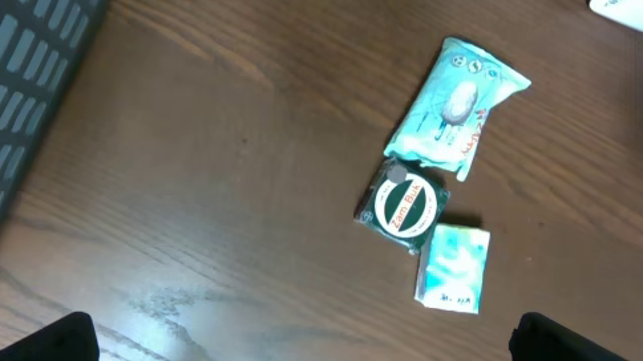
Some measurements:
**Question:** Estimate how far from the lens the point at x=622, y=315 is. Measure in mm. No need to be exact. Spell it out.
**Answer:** Four hundred forty millimetres.

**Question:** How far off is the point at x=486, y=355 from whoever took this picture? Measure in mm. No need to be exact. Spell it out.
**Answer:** Four hundred sixteen millimetres.

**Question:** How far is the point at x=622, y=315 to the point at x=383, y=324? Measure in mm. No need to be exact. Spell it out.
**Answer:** Two hundred forty-seven millimetres.

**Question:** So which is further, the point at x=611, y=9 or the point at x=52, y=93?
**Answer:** The point at x=611, y=9.

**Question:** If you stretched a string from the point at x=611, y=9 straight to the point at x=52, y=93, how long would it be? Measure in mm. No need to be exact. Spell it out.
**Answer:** Five hundred twelve millimetres.

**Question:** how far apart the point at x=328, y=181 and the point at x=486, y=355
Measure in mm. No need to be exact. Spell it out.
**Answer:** Two hundred twenty-six millimetres.

